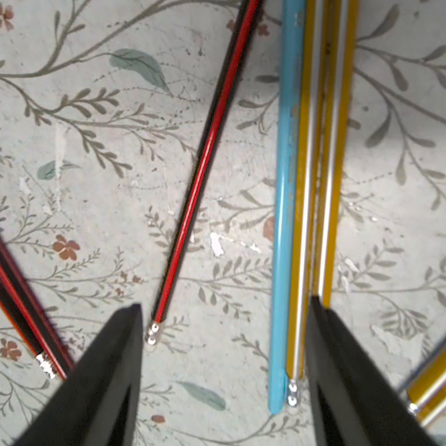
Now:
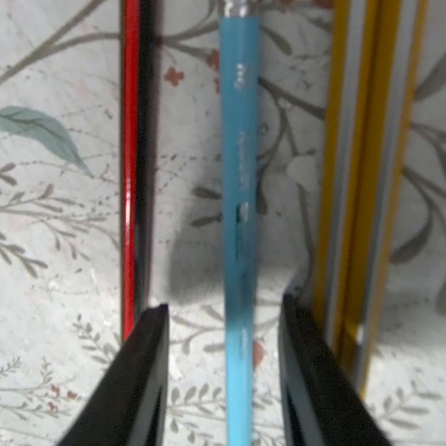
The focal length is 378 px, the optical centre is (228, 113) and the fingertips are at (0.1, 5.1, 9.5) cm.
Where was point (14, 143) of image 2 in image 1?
[121, 74]
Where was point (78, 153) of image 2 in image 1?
[164, 80]
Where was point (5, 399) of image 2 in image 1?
[81, 290]
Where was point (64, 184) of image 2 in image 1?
[152, 103]
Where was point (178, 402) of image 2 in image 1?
[217, 276]
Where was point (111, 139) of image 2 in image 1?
[188, 69]
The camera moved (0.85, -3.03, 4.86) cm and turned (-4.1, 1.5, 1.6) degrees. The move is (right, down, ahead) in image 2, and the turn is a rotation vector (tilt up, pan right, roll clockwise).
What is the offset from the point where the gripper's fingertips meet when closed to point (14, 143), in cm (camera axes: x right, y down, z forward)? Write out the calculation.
Match in image 1: (121, 74)
Lens distortion: small
Corrected for the turn = (121, 74) rotated by (4.1, -1.5, -1.6) degrees = (108, 49)
Parallax in x = 108 - 14 = 94 px
Pixels from centre = 108 - 228 = -120 px
Depth = (focal length · move right - pixels from centre · move ahead) / parallax = (378 · 0.85 - (-120) · 4.86) / 94 = (321.3 - (-583.2)) / 94 = 904.5 / 94 = 9.6 cm
Right of the camera = (x - centre x) · depth / focal length = (14 - 228) · 9.6 / 378 = -5.4 cm
Down from the camera = (y - centre y) · depth / focal length = (143 - 113) · 9.6 / 378 = 0.8 cm
Offset = (right, down, depth) - fingertips = (-5.4, 0.8, 9.6) - (0.1, 5.1, 9.5) = (-5.5, -4.3, 0.1) cm
Would the fingertips close on that exact spot? no
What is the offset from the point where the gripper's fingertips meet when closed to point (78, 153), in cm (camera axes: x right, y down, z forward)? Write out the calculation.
Match in image 1: (164, 80)
Lens distortion: small
Corrected for the turn = (164, 80) rotated by (4.1, -1.5, -1.6) degrees = (152, 54)
Parallax in y = 54 - 153 = -99 px
Pixels from centre = 54 - 113 = -59 px
Depth = (focal length · move down - pixels from centre · move ahead) / parallax = (378 · (-3.03) - (-59) · 4.86) / (-99) = (-1145.34 - (-286.74)) / (-99) = -858.6 / (-99) = 8.7 cm
Right of the camera = (x - centre x) · depth / focal length = (78 - 228) · 8.7 / 378 = -3.5 cm
Down from the camera = (y - centre y) · depth / focal length = (153 - 113) · 8.7 / 378 = 0.9 cm
Offset = (right, down, depth) - fingertips = (-3.5, 0.9, 8.7) - (0.1, 5.1, 9.5) = (-3.6, -4.2, -0.8) cm
Would the fingertips close on that exact spot? no
